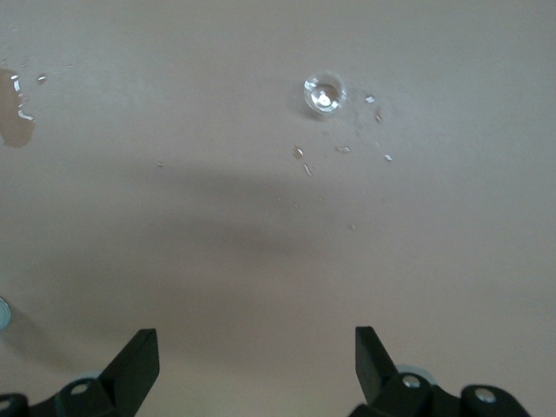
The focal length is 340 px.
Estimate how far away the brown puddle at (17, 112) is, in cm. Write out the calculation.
Real size: about 11.3 cm
Edges: (17, 76), (17, 147)
Size in the image = 147 - 76 = 71 px
Depth = focal length * real size / size in the image = 340 * 11.3 / 71 = 54.1 cm
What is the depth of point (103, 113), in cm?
52.4
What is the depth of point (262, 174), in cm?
50.6
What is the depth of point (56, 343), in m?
0.622
